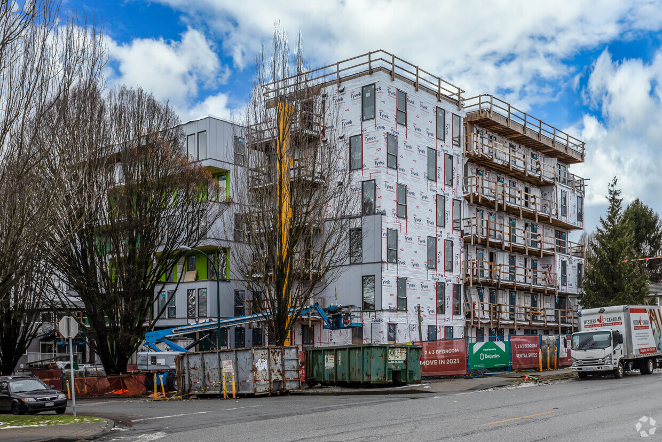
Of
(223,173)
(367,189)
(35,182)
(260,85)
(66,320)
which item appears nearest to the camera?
(35,182)

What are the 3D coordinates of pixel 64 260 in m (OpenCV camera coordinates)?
(-12.10, 1.80, 29.77)

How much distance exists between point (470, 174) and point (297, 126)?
53.8ft

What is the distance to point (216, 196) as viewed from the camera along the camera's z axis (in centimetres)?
3519

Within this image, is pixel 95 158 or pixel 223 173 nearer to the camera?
pixel 95 158

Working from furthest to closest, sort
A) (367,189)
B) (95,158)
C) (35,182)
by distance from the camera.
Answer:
(367,189), (95,158), (35,182)

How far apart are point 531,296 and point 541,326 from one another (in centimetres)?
216

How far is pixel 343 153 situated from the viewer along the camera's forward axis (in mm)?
36844

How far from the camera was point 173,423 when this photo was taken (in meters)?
17.0

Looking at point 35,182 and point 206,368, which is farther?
point 206,368

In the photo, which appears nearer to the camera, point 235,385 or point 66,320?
point 66,320

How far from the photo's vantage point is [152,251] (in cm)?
3092

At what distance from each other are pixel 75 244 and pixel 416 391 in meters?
16.0

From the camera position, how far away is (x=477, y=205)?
4266cm

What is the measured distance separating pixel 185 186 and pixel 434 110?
644 inches

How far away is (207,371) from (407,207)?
51.7 feet

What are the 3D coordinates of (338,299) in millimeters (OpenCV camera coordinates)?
(399, 4313, 36219)

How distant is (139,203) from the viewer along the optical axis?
30141 millimetres

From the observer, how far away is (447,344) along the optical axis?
29562mm

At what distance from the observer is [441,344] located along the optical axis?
29844 millimetres

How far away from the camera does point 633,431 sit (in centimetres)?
1174

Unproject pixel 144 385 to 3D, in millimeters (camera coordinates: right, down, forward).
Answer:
(-8721, 7686, 30594)

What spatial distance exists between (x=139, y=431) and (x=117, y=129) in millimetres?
17645
